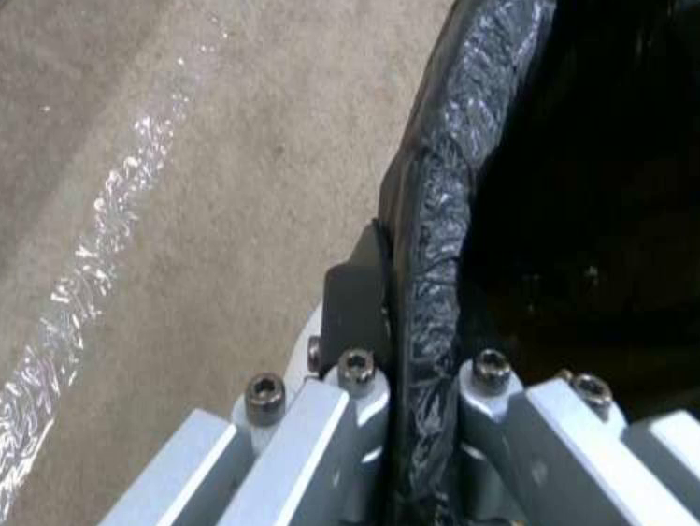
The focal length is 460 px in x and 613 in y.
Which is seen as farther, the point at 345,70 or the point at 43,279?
the point at 345,70

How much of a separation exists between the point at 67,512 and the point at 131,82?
0.37 metres

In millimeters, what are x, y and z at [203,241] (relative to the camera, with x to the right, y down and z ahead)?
(-172, -19, 539)

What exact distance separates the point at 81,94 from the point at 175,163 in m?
0.12

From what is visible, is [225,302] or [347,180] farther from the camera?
[347,180]

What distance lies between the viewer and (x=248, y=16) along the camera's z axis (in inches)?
26.73

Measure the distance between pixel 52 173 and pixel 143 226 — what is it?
4.01 inches

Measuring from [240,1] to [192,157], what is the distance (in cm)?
23.0

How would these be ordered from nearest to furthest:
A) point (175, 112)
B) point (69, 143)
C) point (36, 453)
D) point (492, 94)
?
point (492, 94)
point (36, 453)
point (69, 143)
point (175, 112)

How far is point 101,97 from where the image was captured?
0.55 metres

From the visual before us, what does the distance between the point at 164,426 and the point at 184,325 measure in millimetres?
82

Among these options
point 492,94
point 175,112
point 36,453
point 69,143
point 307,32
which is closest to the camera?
point 492,94

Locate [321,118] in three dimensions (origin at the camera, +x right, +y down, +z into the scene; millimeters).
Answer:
(-40, -158, 669)

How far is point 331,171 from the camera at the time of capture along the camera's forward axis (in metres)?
0.64

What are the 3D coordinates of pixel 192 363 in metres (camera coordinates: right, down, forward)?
(-0.168, 0.080, 0.489)

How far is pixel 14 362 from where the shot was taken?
1.403 feet

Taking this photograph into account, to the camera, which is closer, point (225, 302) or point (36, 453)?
point (36, 453)

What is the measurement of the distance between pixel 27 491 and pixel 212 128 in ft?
1.17

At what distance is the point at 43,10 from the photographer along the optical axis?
1.824 feet

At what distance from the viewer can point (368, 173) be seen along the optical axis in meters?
0.67

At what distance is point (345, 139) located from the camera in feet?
2.20

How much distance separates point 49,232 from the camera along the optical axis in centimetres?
47.7

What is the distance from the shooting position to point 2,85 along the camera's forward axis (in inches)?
19.96
